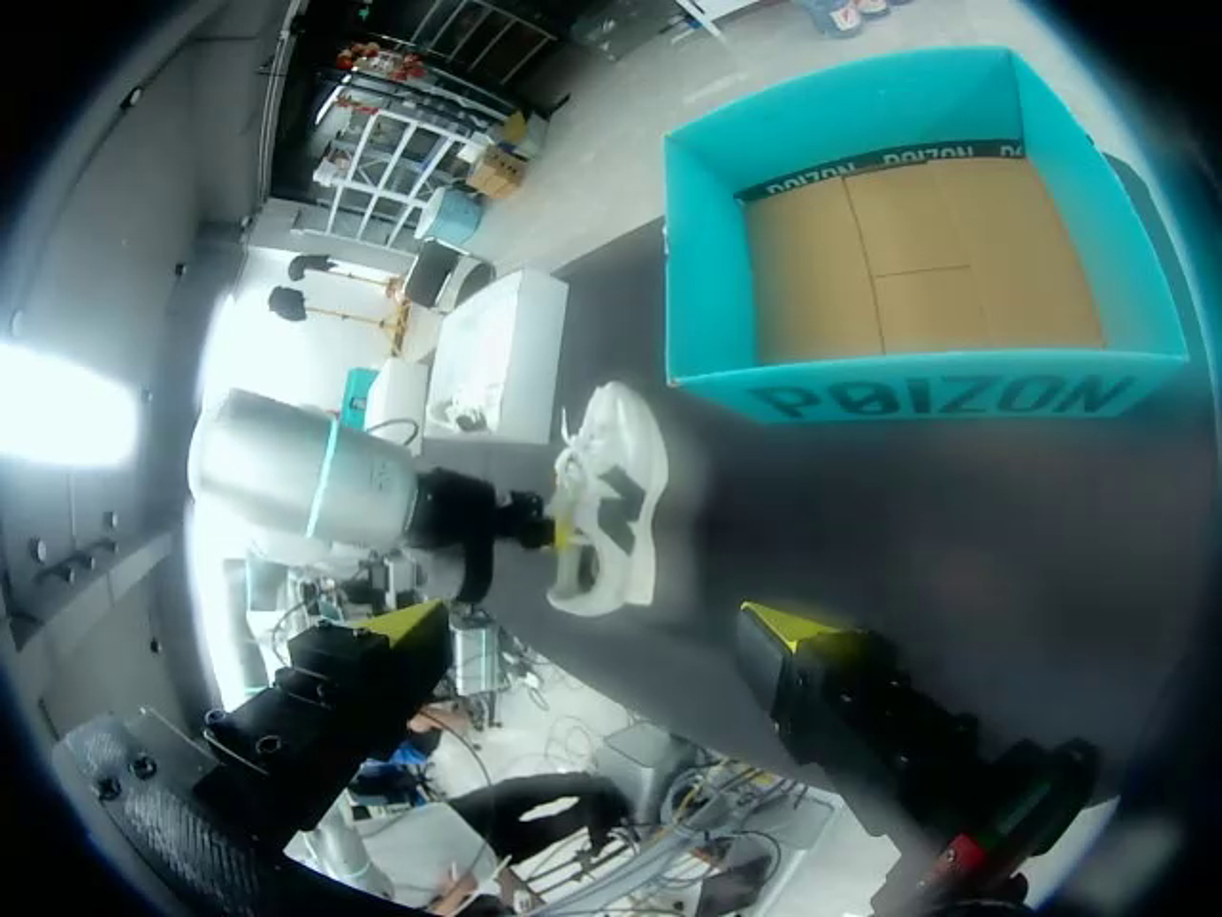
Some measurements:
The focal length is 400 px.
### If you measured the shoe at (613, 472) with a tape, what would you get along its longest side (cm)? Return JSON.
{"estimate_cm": 27.5}

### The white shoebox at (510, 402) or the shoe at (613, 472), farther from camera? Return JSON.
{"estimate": "white shoebox"}

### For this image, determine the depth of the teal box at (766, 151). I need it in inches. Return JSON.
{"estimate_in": 12.1}

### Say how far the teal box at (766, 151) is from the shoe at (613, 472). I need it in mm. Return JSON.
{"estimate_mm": 406}

